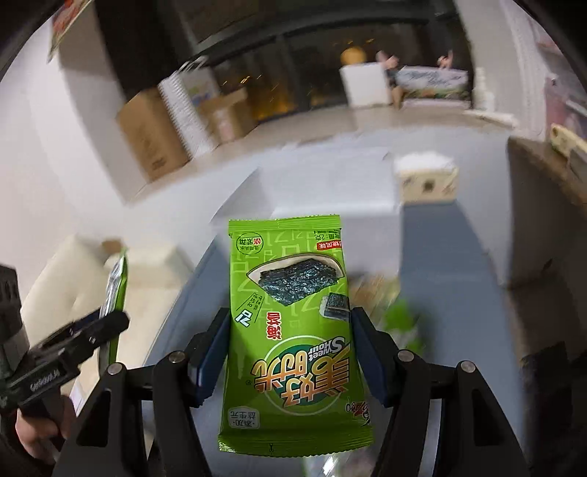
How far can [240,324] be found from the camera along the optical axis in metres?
0.105

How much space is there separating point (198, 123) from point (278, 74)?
1.453 ft

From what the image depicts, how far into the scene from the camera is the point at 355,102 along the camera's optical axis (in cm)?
69.7

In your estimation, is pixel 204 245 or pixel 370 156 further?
pixel 204 245

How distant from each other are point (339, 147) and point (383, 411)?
53.6cm

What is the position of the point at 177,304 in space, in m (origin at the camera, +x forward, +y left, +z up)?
(0.406, 0.226, -0.101)

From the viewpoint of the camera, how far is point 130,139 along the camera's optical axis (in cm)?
72.8

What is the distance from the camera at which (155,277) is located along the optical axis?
0.912 m

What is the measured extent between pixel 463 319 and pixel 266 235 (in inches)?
10.77

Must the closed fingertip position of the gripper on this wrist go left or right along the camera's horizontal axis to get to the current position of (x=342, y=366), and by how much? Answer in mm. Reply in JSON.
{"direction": "right", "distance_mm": 24}

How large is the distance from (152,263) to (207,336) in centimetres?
93.0

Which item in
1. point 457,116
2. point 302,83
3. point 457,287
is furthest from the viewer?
point 302,83

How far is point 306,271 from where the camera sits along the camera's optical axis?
0.121 m

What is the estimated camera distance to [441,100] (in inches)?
21.12

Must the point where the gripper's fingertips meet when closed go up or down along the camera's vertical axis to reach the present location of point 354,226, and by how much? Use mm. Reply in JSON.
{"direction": "up", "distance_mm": 70}

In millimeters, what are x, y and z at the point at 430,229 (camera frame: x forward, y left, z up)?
(349, -255, 45)

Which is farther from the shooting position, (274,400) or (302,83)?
(302,83)

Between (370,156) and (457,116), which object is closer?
(370,156)

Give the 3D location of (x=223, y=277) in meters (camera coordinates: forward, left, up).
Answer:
(0.422, 0.126, -0.045)

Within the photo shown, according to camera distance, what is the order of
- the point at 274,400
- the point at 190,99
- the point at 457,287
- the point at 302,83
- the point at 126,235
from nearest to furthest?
the point at 274,400
the point at 457,287
the point at 190,99
the point at 302,83
the point at 126,235

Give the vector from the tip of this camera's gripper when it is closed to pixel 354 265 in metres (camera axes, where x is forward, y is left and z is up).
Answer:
(0.183, -0.092, 0.021)

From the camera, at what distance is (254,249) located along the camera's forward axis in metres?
0.121

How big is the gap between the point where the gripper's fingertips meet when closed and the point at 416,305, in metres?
0.218

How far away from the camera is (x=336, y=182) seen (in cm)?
44.1

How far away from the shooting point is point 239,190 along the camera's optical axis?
1.387 ft

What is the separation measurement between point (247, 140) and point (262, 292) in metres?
0.780

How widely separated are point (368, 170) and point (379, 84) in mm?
546
